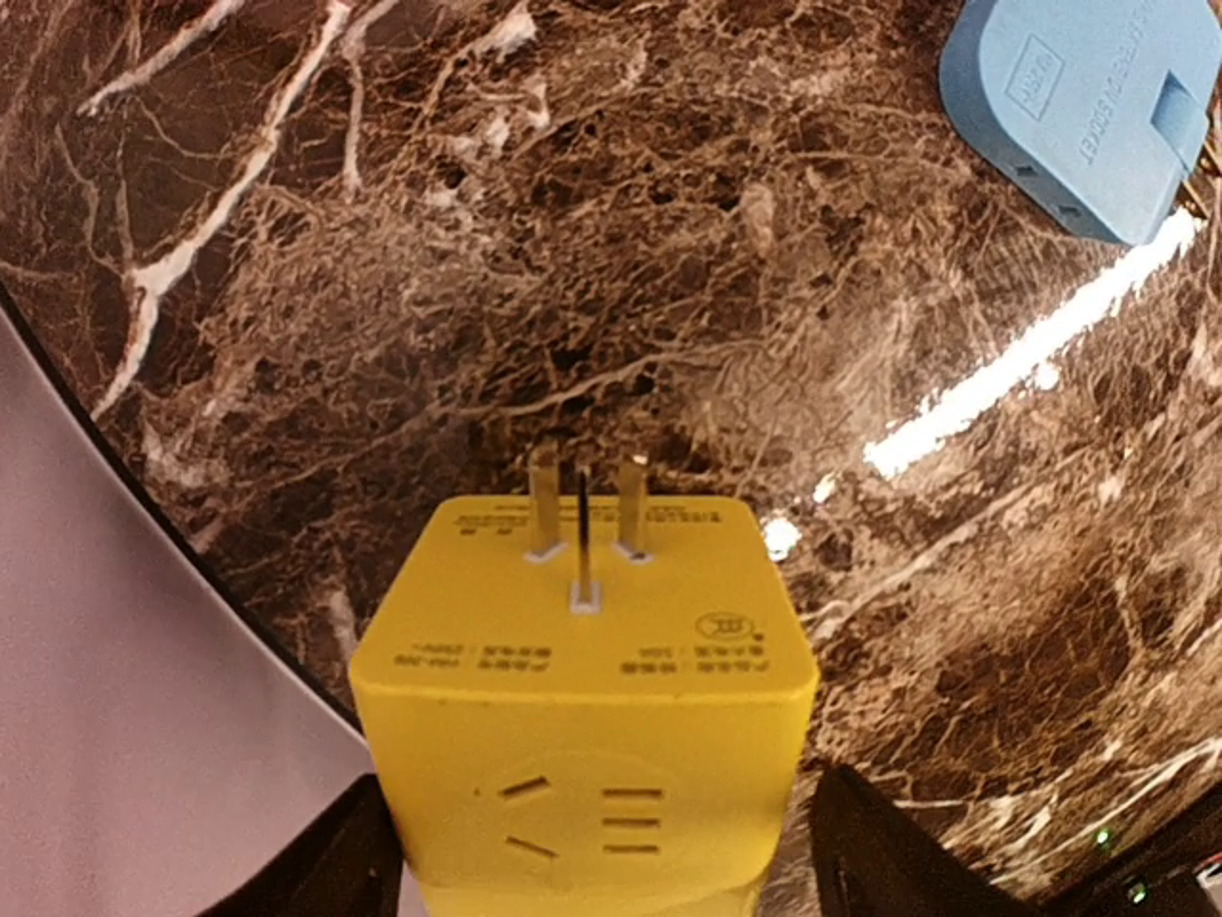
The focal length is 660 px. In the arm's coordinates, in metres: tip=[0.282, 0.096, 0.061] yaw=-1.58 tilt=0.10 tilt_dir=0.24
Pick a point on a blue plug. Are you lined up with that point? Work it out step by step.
Blue plug: at (1083, 96)
Going straight down, the gripper lands at: (611, 808)
Error right in the picture: about 0.086 m
Error up in the picture: about 0.114 m
Picture right, in the arm's axes = (cos(yaw), sin(yaw)) = (cos(-1.58), sin(-1.58)) = (-0.009, -1.000)
Picture up, in the arm's axes = (-sin(yaw), cos(yaw)) = (1.000, -0.009)
Move = error right * picture right + error up * picture up = 0.086 * (-0.009, -1.000) + 0.114 * (1.000, -0.009) = (0.113, -0.087) m
Target = tip + move = (0.282, 0.096) + (0.113, -0.087) = (0.395, 0.009) m
Distance to move = sqrt(0.113^2 + (-0.087)^2) = 0.143 m
Lined up (within 0.02 m)? 0.143 >= 0.02, so no
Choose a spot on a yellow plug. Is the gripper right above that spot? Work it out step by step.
Yellow plug: at (587, 677)
Going straight down, the gripper lands at: (611, 808)
Error right in the picture: about -0.002 m
Error up in the picture: about 0.033 m
Picture right, in the arm's axes = (cos(yaw), sin(yaw)) = (cos(-1.58), sin(-1.58)) = (-0.009, -1.000)
Picture up, in the arm's axes = (-sin(yaw), cos(yaw)) = (1.000, -0.009)
Move = error right * picture right + error up * picture up = -0.002 * (-0.009, -1.000) + 0.033 * (1.000, -0.009) = (0.033, 0.002) m
Target = tip + move = (0.282, 0.096) + (0.033, 0.002) = (0.315, 0.098) m
Distance to move = sqrt(0.033^2 + 0.002^2) = 0.033 m
Lined up (within 0.02 m)? 0.033 >= 0.02, so no
